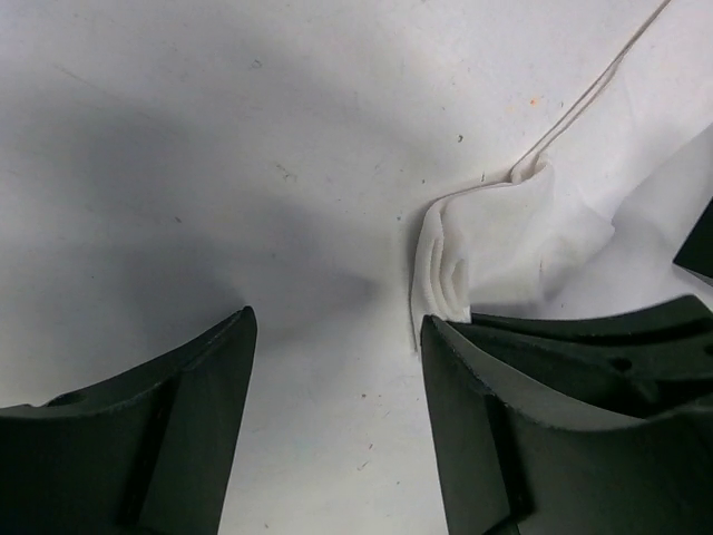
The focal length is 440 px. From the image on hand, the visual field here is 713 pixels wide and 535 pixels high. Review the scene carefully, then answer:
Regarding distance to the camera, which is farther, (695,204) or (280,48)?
(695,204)

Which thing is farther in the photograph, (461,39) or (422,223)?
(422,223)

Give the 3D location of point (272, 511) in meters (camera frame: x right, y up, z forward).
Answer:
(-0.041, -0.119, 0.214)

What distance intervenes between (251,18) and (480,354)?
103 millimetres

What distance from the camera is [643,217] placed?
12.04 inches

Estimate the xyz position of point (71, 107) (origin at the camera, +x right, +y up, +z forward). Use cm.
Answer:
(-6.5, 3.8, 10.0)

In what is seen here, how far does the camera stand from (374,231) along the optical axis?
0.555ft

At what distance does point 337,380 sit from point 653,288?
336 millimetres

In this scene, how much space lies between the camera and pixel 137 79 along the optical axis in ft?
0.342

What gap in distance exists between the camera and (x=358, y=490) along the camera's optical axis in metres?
0.253

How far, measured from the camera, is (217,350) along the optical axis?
0.109 metres

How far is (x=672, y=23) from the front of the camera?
0.716 ft

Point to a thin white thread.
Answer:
(589, 90)

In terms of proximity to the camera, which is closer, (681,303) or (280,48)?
(280,48)

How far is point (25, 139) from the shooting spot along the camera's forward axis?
0.097 meters

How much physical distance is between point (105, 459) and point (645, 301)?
446mm

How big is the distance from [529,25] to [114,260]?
0.555ft

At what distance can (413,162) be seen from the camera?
0.165m
